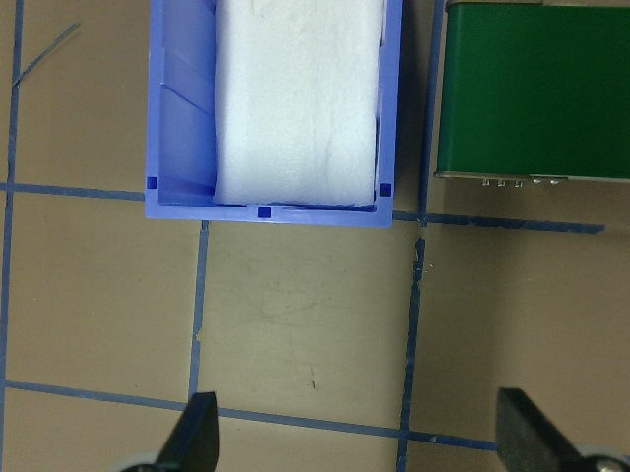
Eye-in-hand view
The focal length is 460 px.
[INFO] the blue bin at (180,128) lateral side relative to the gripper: Left.
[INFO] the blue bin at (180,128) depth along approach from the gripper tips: 0.26 metres.
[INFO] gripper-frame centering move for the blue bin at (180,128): Left 0.14 metres / up 0.13 metres.
